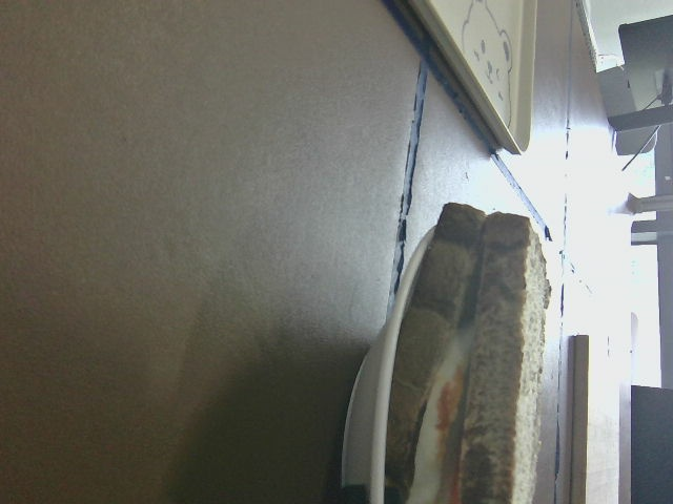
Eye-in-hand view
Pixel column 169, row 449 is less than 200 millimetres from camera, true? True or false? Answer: true
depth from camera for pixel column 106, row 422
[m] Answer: Somewhere near 0.125 metres.
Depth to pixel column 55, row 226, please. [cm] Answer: 11.7 centimetres, roughly.
